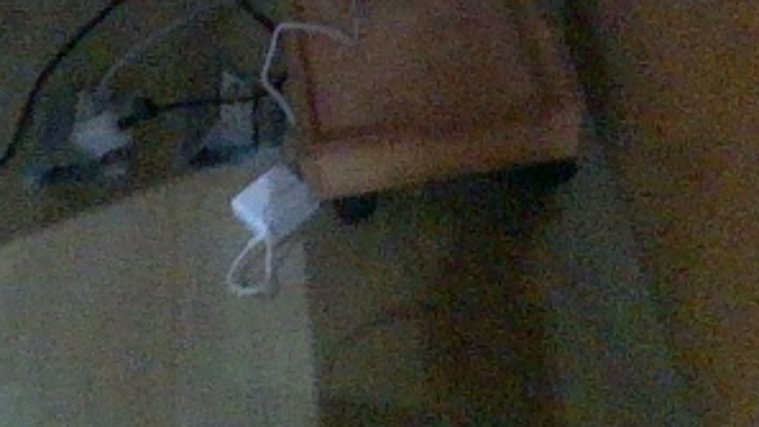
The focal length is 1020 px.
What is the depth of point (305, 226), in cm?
104.5
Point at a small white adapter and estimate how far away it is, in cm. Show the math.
Pixel: (274, 205)
Opposite edges: (247, 229), (301, 182)
Apparent size = √((301 - 247)² + (229 - 182)²) = 72 px
Physical size ≈ 7.5 cm
Distance = focal length · physical size / apparent size = 1020 · 7.5 / 72 = 106.2 cm
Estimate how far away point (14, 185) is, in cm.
115.2
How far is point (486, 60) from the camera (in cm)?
106.8
